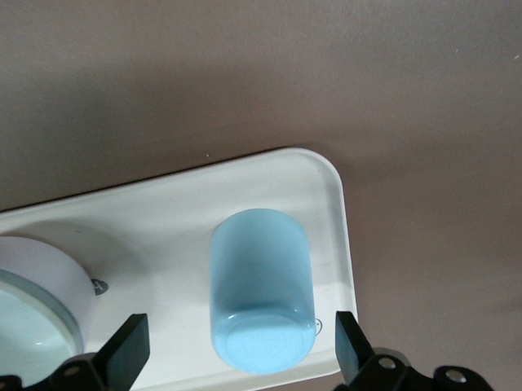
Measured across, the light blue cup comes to 5.8 cm.
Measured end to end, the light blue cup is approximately 10.3 cm.
